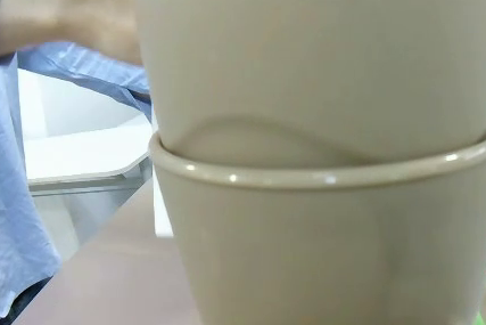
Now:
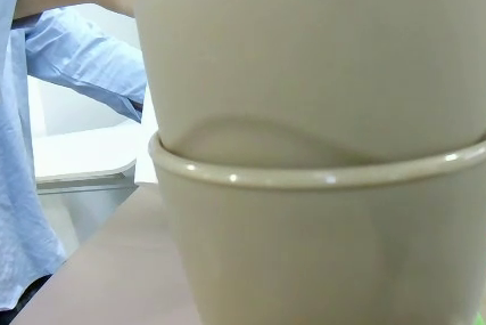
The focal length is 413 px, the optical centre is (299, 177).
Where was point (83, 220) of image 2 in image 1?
[84, 221]
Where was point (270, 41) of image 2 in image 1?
[269, 47]
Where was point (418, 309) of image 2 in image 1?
[415, 310]
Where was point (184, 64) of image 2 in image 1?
[185, 69]
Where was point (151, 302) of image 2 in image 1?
[152, 303]
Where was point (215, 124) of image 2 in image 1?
[215, 129]
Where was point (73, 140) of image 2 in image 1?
[73, 142]
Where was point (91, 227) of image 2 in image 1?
[92, 228]
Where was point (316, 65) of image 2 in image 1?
[314, 71]
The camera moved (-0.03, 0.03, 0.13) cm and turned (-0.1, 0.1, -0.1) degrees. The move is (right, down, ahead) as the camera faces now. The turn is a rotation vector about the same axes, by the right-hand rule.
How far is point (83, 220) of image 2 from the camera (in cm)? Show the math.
In image 1: (84, 221)
Lens distortion: too large to triangulate
Depth by eye ≈ 204.7 cm
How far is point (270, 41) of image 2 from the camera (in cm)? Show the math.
In image 1: (269, 47)
Lens distortion: small
With the camera's turn undone = (269, 47) rotated by (0.1, -0.1, 0.1) degrees = (268, 46)
Shift in y = 46 - 41 = 5 px, too small to triangulate
Depth by eye ≈ 5.4 cm
